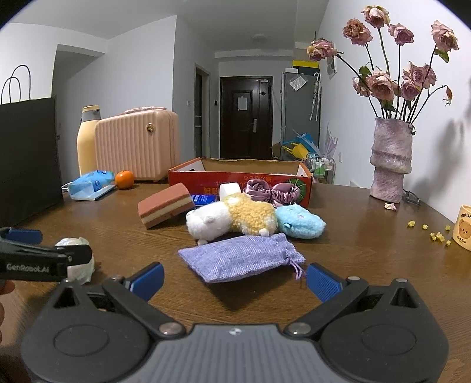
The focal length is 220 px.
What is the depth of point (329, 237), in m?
0.344
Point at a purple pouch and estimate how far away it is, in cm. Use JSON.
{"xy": [240, 259], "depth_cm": 22.4}
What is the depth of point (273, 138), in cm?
468.2
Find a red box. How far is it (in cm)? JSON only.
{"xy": [211, 177], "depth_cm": 47.9}
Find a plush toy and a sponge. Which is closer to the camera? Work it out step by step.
Plush toy: pixel (232, 219), depth ≈ 33.1 cm
Sponge: pixel (166, 204), depth ≈ 36.8 cm
Depths: 33.1 < 36.8
Answer: plush toy
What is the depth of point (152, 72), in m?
2.461
